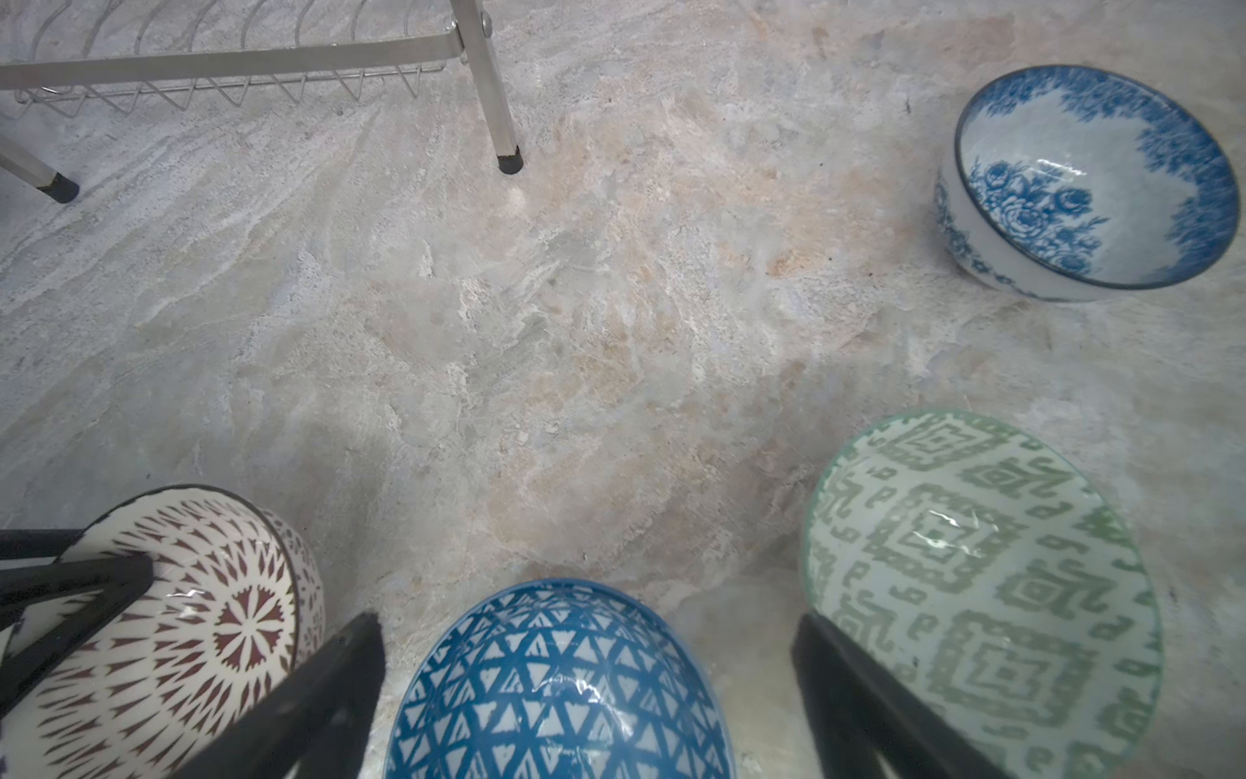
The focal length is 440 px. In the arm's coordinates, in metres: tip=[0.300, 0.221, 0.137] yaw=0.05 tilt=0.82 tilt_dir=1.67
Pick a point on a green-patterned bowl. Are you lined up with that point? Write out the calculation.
Green-patterned bowl: pixel (975, 569)
Where the gripper would land if lowered vertically: (599, 595)
Error right in the picture ~ 0.168 m
Error up in the picture ~ 0.011 m
Picture right, in the arm's axes = (cos(yaw), sin(yaw)) = (cos(0.05), sin(0.05)) = (0.999, 0.050)
Picture up, in the arm's axes = (-sin(yaw), cos(yaw)) = (-0.050, 0.999)
Move = error right * picture right + error up * picture up = 0.168 * (0.999, 0.050) + 0.011 * (-0.050, 0.999) = (0.167, 0.019) m
Target = tip + move = (0.300, 0.221) + (0.167, 0.019) = (0.467, 0.240) m
Distance to move = sqrt(0.167**2 + 0.019**2) = 0.168 m
Lined up (within 0.02 m)? 0.168 >= 0.02, so no
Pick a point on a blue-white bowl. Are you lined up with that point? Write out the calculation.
Blue-white bowl: pixel (1087, 187)
Where the gripper would land if lowered vertically: (599, 595)
Error right in the picture ~ 0.267 m
Error up in the picture ~ 0.190 m
Picture right, in the arm's axes = (cos(yaw), sin(yaw)) = (cos(0.05), sin(0.05)) = (0.999, 0.050)
Picture up, in the arm's axes = (-sin(yaw), cos(yaw)) = (-0.050, 0.999)
Move = error right * picture right + error up * picture up = 0.267 * (0.999, 0.050) + 0.190 * (-0.050, 0.999) = (0.257, 0.203) m
Target = tip + move = (0.300, 0.221) + (0.257, 0.203) = (0.557, 0.424) m
Distance to move = sqrt(0.257**2 + 0.203**2) = 0.328 m
Lined up (within 0.02 m)? 0.328 >= 0.02, so no
